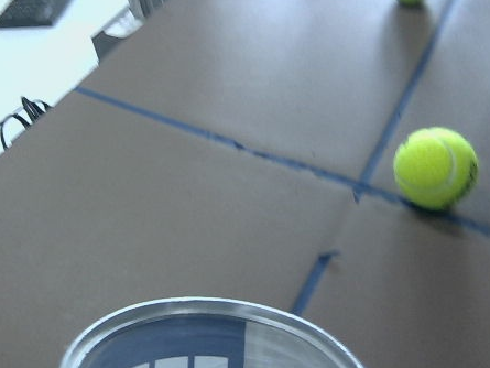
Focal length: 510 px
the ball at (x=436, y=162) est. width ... 7.0 centimetres
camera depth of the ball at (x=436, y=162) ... 43.7 centimetres
